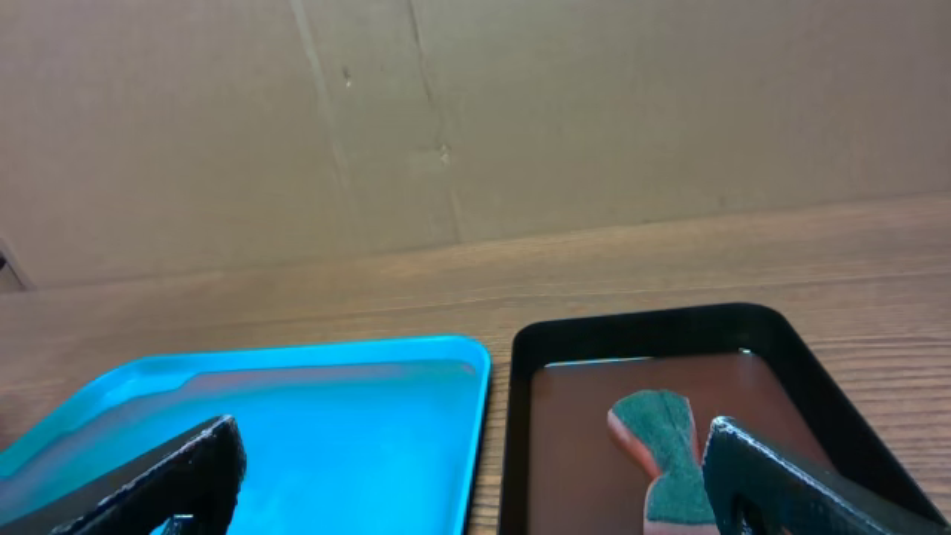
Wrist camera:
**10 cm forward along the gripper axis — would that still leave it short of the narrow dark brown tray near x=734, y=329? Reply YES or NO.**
YES

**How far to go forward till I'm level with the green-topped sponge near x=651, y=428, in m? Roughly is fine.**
0.14 m

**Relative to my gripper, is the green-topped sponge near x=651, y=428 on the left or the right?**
Right

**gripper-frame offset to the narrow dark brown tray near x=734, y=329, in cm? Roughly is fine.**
Right: 19 cm, down: 12 cm, forward: 23 cm

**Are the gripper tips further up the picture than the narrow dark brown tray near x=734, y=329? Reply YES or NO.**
NO

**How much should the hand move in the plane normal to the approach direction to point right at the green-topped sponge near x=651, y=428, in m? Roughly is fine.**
Right: 0.10 m, down: 0.13 m

